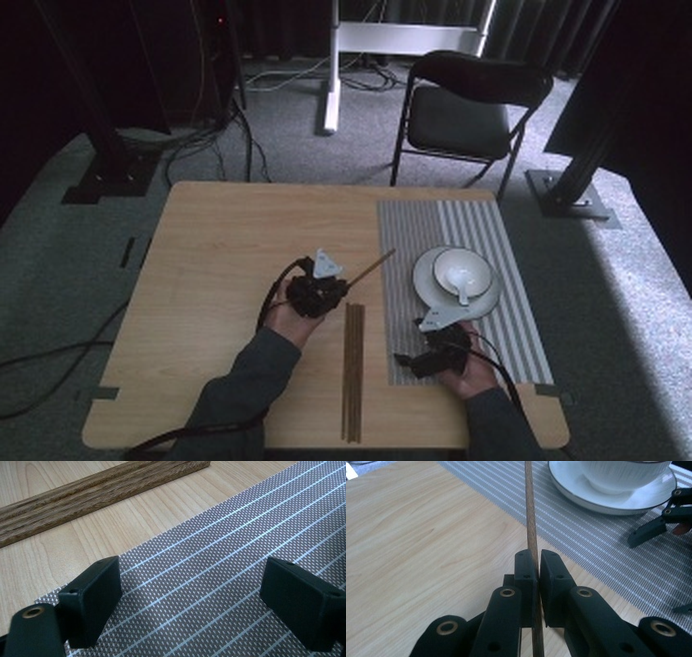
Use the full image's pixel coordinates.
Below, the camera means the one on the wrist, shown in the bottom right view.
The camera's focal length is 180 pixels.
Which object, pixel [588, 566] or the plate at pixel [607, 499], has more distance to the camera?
My answer is the plate at pixel [607, 499].
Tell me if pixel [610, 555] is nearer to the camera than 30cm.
Yes.
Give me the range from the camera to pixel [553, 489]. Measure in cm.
Estimated at 27.4cm.
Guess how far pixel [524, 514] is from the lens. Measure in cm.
About 24.5cm.
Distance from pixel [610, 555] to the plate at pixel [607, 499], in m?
The distance is about 0.092m.
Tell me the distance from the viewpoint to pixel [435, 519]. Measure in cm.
Close to 24.0cm.
